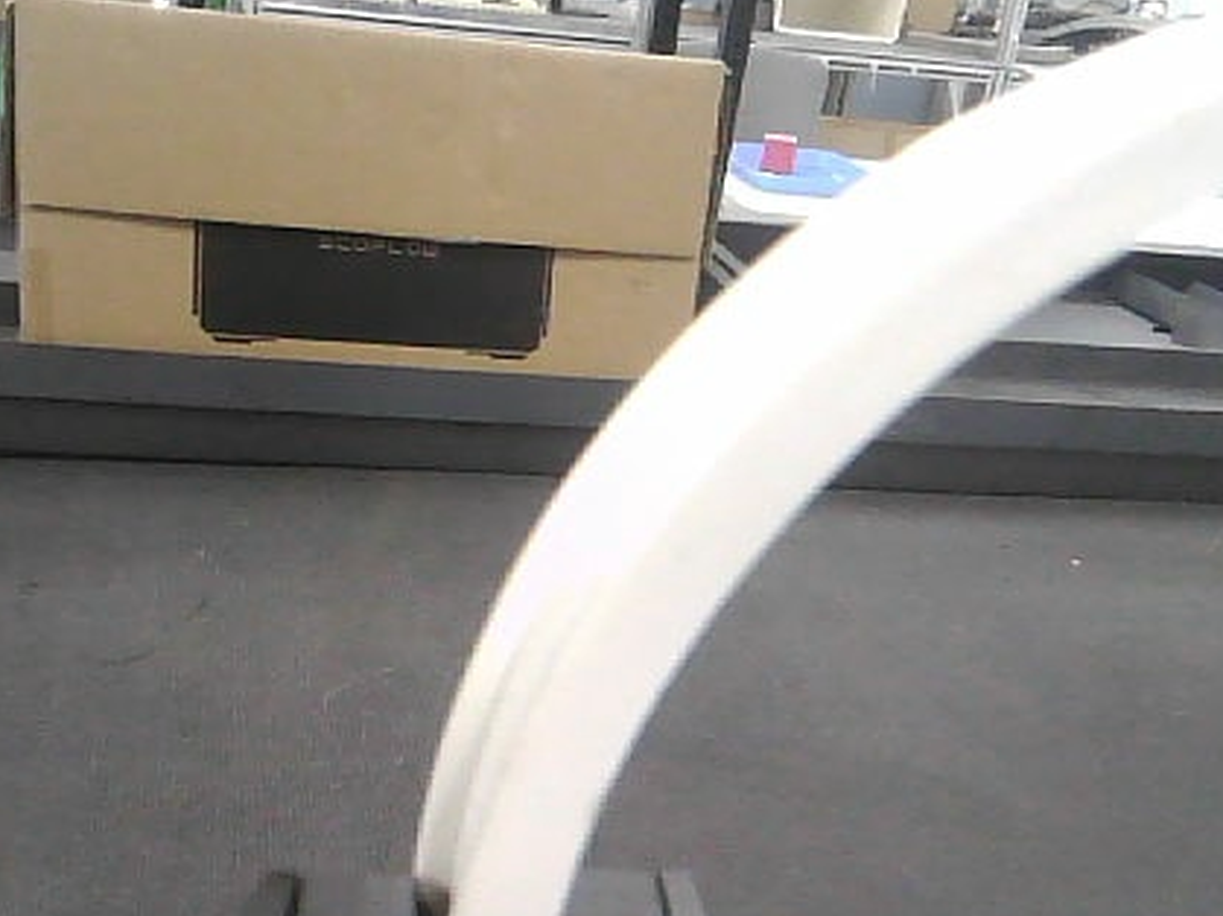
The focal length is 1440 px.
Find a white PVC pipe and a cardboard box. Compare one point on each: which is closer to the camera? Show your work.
White PVC pipe: at (1023, 196), depth ~ 8.6 cm
Cardboard box: at (316, 191), depth ~ 93.7 cm
Depths: 8.6 < 93.7
Answer: white PVC pipe
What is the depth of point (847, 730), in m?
0.764
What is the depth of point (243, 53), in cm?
90.1
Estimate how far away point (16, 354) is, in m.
0.921
